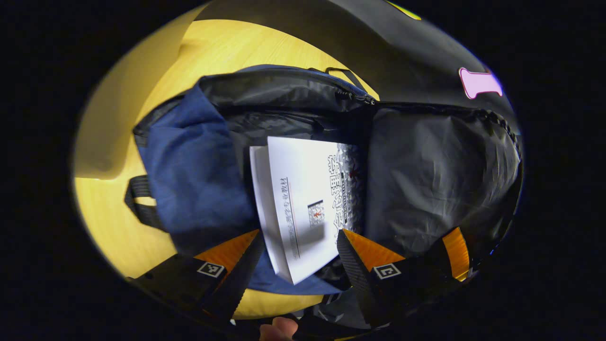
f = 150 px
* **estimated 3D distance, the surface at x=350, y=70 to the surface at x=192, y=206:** 49.4 centimetres
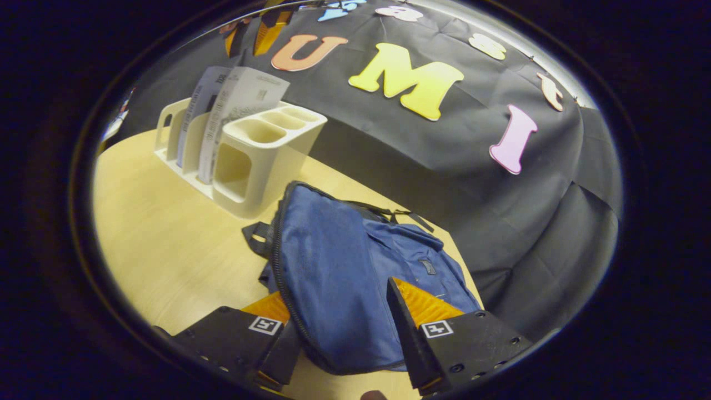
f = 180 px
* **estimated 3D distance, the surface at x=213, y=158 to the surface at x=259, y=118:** 12.2 centimetres
